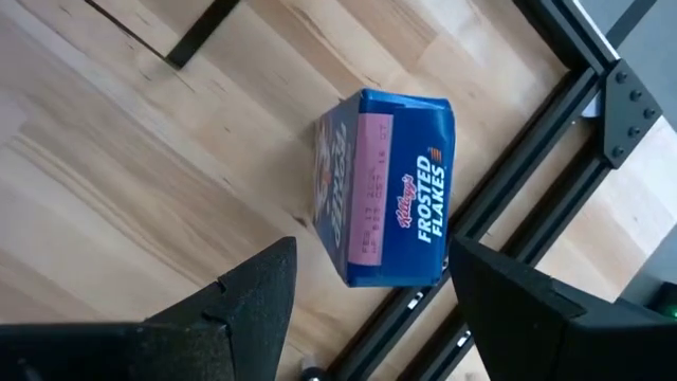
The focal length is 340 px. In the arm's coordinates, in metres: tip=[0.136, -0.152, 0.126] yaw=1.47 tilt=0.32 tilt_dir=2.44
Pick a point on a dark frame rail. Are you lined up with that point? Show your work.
Dark frame rail: at (493, 195)
Going straight down, the gripper lands at: (366, 237)
Error right in the image ≈ 0.125 m
Error up in the image ≈ 0.002 m
Image right, in the arm's axes = (cos(yaw), sin(yaw)) = (cos(1.47), sin(1.47)) = (0.101, 0.995)
Image up, in the arm's axes = (-sin(yaw), cos(yaw)) = (-0.995, 0.101)
Move = error right × image right + error up × image up = 0.125 × (0.101, 0.995) + 0.002 × (-0.995, 0.101) = (0.011, 0.125) m
Goal = tip + move = (0.136, -0.152) + (0.011, 0.125) = (0.147, -0.027) m
Distance to move = √(0.011² + 0.125²) = 0.125 m
Lined up (within 0.02 m)? 0.125 ≥ 0.02, so no
